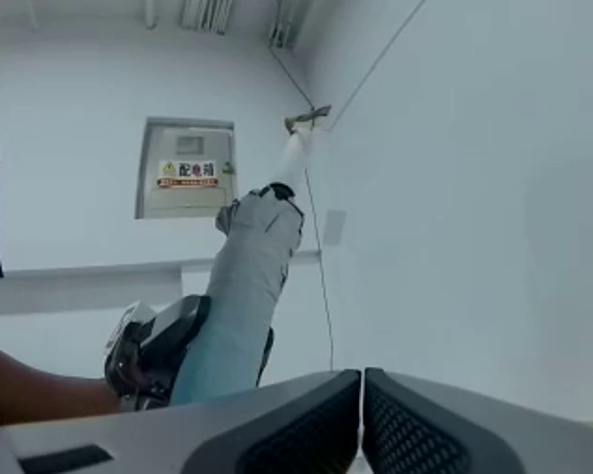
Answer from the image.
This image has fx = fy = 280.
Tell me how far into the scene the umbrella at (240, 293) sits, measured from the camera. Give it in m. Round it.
0.23m.
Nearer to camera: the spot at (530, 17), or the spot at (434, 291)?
The spot at (530, 17).
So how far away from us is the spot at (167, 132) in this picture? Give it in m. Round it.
1.45m.
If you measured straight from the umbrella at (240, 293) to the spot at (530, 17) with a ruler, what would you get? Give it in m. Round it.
0.88m.
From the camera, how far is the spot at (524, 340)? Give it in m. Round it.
0.54m.
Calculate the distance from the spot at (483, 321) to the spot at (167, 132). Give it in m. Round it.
1.64m.
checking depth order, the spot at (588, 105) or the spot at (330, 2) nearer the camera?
The spot at (588, 105).
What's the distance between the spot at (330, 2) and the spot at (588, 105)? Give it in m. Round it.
1.66m.
